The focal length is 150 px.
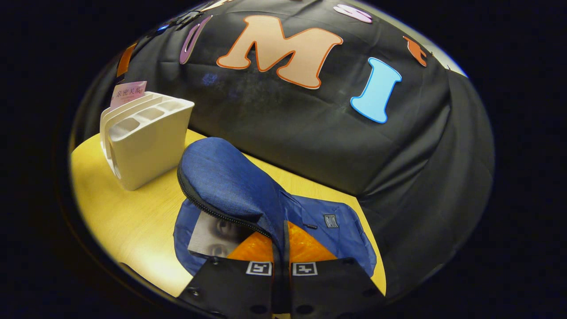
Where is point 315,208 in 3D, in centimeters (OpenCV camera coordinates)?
(6.9, 11.4, 29.5)

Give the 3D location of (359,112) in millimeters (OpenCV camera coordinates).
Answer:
(250, -192, 393)

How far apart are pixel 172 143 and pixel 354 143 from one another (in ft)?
1.766

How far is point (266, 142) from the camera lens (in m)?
0.474

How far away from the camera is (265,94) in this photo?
39.5 cm

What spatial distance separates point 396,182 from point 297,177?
0.460 meters

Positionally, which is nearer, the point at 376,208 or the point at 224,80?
the point at 224,80

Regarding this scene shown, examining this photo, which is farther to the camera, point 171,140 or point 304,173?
point 304,173

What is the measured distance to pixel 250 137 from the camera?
1.541 feet

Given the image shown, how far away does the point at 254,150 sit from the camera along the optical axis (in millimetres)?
494

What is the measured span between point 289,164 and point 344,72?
0.417 meters

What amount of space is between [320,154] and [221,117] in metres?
0.378

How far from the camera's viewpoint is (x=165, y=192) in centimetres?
21.3

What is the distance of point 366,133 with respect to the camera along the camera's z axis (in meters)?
0.420

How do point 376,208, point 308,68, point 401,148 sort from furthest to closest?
point 376,208
point 401,148
point 308,68

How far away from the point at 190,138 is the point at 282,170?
0.374m

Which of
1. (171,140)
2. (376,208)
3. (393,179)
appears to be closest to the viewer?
(171,140)

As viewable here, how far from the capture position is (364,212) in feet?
1.890

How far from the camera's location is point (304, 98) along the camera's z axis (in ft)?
1.291

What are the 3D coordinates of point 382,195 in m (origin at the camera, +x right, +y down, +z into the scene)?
(0.452, 0.163, 0.520)

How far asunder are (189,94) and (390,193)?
99.3 cm

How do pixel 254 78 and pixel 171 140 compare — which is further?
pixel 254 78

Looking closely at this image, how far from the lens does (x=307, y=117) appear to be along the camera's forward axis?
0.422 m
